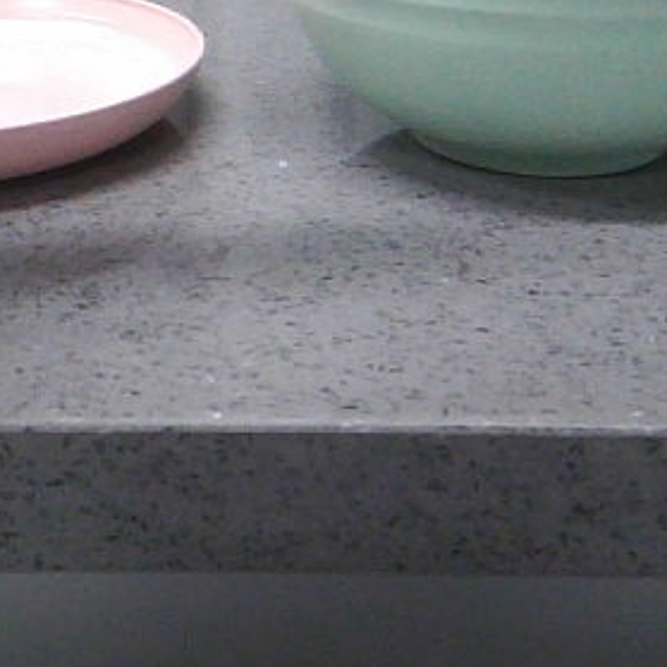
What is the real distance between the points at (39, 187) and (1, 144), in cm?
3.1
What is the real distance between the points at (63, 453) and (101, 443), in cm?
0.9
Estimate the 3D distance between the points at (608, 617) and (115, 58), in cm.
29.0
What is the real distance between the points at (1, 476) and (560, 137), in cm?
18.5
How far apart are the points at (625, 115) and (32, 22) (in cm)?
27.0
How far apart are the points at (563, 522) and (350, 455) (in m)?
0.051
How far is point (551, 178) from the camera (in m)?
0.373
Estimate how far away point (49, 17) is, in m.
0.503
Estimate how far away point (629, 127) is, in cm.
33.2
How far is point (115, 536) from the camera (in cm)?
26.1
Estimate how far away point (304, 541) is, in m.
0.261
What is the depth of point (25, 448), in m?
0.252
